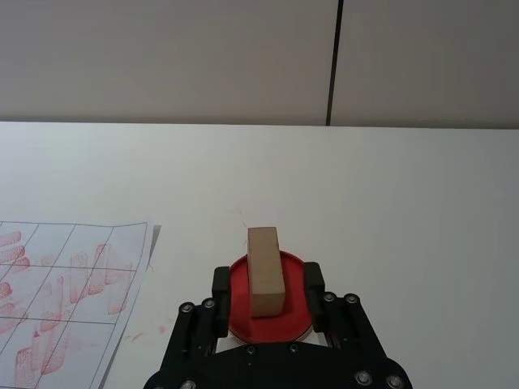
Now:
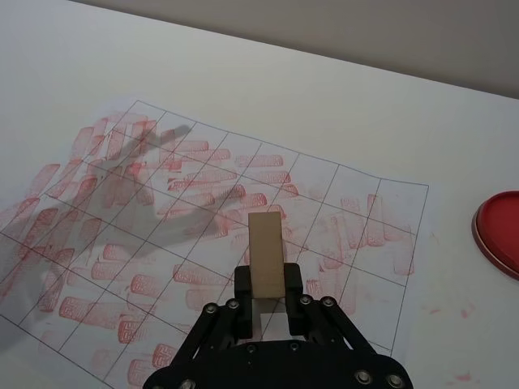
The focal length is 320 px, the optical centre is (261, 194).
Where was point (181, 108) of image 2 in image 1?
out of view
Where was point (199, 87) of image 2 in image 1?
out of view
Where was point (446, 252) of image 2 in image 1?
[159, 281]
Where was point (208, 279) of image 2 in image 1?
out of view
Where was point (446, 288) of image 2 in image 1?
[155, 313]
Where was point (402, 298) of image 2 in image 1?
[112, 336]
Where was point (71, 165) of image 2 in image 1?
out of view
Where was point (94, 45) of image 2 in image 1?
out of view
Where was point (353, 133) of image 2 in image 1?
[92, 195]
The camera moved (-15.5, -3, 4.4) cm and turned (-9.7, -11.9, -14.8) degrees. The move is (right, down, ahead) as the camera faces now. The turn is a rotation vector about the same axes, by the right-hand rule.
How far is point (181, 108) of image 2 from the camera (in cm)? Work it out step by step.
In image 1: out of view, so can't triangulate
Estimated depth ≈ 29.3 cm
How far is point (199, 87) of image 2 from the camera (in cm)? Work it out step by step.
In image 1: out of view, so can't triangulate
Estimated depth ≈ 30.4 cm
